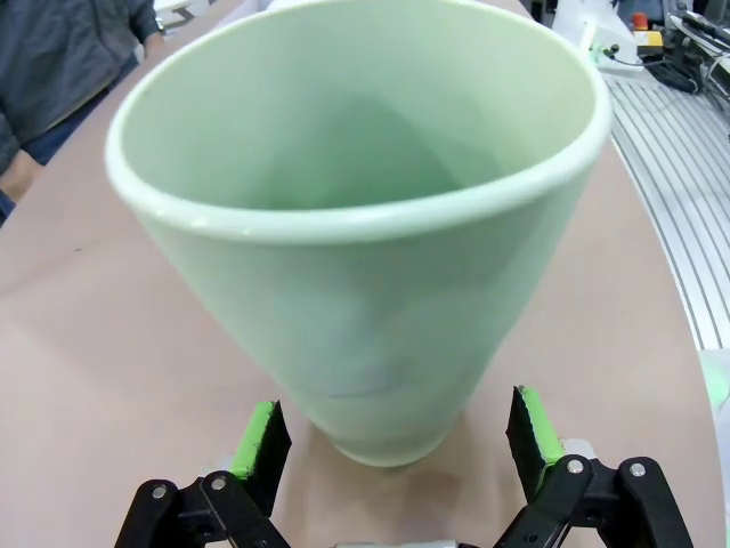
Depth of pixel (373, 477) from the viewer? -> It's about 16.8 centimeters away.
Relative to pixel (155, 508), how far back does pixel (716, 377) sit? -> Pixel (716, 377) sits 20.9 centimeters further back.
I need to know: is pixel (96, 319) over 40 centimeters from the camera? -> No.
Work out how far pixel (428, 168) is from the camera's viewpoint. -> About 11.1 centimeters from the camera.
